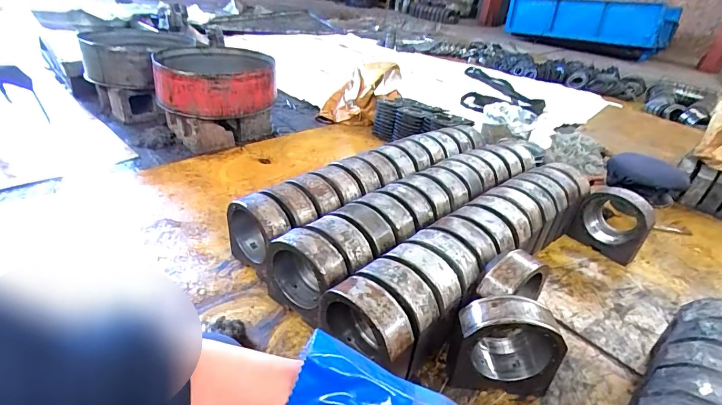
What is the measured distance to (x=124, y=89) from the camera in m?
1.86

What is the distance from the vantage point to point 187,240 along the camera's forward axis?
1331mm

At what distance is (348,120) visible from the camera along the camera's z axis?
2.19 m

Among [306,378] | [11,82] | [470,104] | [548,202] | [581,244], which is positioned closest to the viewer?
[306,378]

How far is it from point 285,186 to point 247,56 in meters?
0.99

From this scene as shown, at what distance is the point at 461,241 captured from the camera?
3.573 feet

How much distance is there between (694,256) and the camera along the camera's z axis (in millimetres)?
1468

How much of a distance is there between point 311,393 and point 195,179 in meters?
1.39

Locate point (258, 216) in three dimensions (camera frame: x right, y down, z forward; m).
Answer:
(-0.287, 0.039, 1.106)

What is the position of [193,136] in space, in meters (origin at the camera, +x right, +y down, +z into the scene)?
(-0.759, -0.300, 1.781)

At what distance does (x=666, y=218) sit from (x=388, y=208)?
1.29 meters

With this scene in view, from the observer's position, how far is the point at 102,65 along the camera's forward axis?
183.8 cm

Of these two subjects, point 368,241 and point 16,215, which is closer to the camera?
point 368,241

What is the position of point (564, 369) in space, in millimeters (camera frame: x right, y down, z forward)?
(525, 431, 1018)

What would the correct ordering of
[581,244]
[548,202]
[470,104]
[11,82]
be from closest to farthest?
[548,202] < [581,244] < [11,82] < [470,104]

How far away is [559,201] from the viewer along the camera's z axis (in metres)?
1.41

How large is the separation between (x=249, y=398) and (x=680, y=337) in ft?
3.23

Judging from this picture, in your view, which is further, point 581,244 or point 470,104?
point 470,104

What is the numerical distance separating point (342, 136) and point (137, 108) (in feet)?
3.28

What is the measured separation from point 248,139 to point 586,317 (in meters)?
1.63

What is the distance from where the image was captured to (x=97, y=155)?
1.77 m

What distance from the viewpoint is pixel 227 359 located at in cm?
37.2

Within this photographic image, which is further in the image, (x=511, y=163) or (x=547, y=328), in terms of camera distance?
(x=511, y=163)
